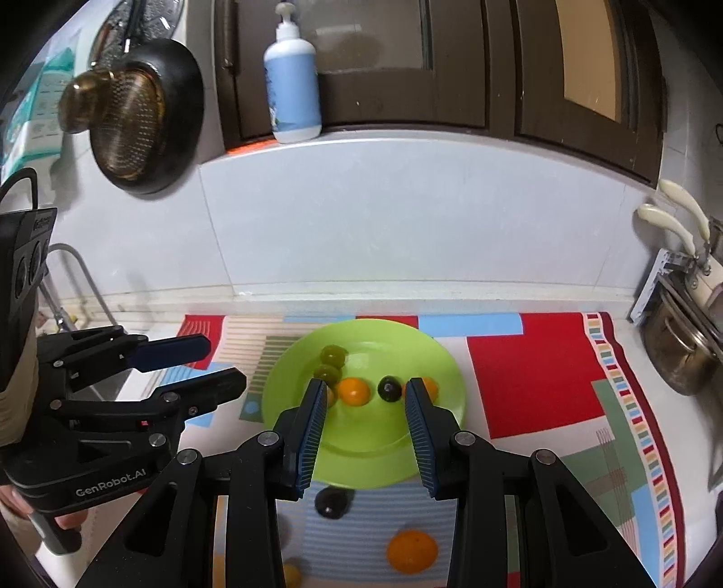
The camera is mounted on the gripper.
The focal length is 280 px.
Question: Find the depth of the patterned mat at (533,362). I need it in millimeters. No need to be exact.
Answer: Estimated at 318 millimeters.

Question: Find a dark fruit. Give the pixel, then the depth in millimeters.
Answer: (332,500), 194 millimeters

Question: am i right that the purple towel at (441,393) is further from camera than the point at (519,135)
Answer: I don't see the purple towel anywhere in the frame.

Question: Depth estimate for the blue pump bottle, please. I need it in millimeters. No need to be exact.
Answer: That's 227 millimeters.

